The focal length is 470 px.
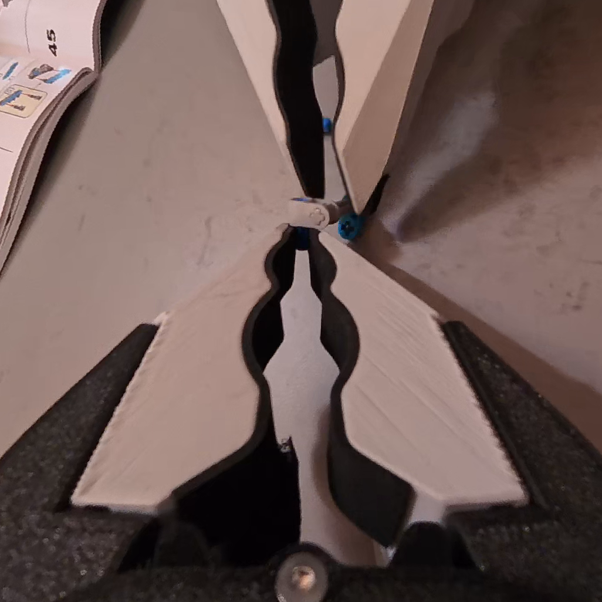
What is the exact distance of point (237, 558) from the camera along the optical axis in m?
0.152

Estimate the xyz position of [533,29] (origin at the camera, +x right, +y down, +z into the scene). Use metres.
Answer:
(0.076, -0.089, 0.149)

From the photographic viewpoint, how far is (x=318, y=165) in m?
0.146

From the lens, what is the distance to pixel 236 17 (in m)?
0.127

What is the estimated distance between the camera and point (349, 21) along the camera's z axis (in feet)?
0.348

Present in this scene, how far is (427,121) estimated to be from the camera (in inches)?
6.19

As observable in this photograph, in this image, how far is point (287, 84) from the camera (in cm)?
12.9

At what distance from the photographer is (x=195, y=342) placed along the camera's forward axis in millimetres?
91

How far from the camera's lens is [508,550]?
6.0cm

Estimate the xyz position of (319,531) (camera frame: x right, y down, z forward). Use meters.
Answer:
(0.006, 0.068, 0.144)

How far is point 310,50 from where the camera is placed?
0.131m
